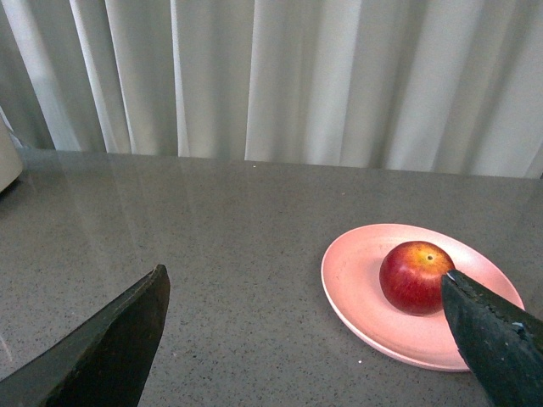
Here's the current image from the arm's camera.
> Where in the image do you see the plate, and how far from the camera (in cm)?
(360,270), 44.5 centimetres
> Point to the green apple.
not in the image
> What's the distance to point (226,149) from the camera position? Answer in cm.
approx. 76.5 centimetres
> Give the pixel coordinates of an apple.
(413,275)
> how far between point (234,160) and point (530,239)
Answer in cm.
approx. 56.2 centimetres
